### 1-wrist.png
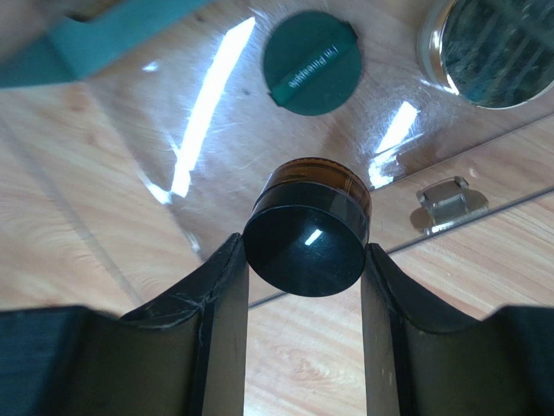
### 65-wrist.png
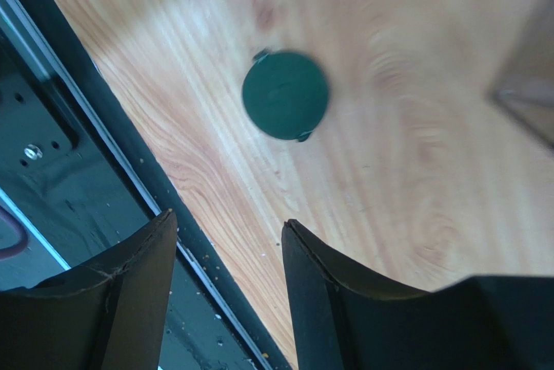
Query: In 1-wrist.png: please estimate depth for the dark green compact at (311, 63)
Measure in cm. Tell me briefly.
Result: The dark green compact at (311, 63) sits 19.0 centimetres from the camera.
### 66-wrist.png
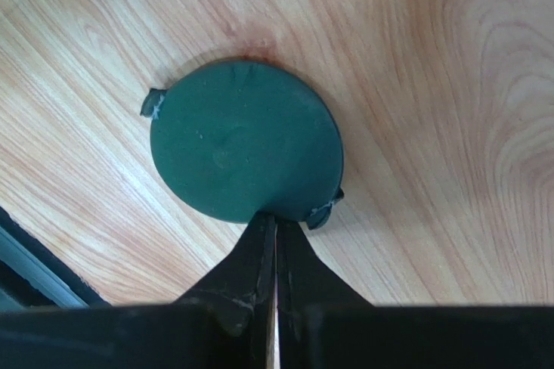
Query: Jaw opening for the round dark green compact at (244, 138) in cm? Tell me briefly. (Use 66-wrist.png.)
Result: In reality, the round dark green compact at (244, 138) is 5.3 centimetres wide.
